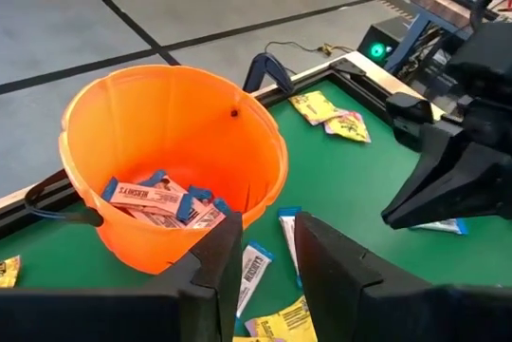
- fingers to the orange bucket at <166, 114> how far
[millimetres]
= 249
